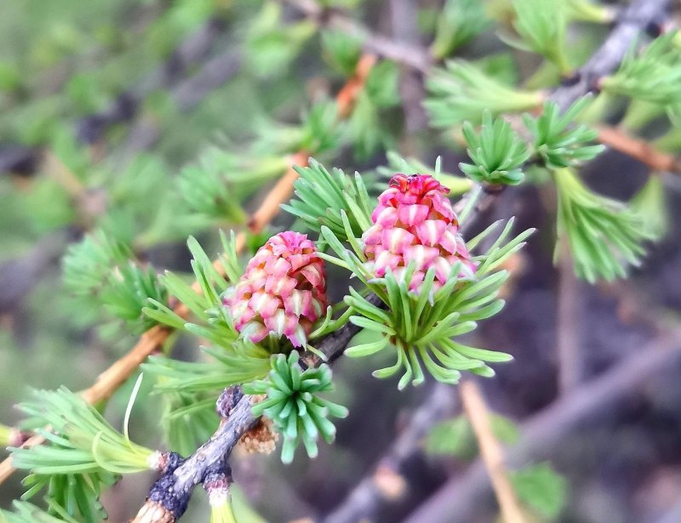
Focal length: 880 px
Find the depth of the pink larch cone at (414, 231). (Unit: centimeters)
10.2 centimeters

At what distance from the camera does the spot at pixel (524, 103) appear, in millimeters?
126 millimeters

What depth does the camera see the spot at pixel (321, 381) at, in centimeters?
10.0 centimeters

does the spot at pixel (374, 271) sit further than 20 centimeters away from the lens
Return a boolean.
false

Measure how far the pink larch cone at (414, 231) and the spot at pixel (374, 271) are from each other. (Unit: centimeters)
0.7 centimeters

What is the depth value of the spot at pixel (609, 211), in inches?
4.5 inches

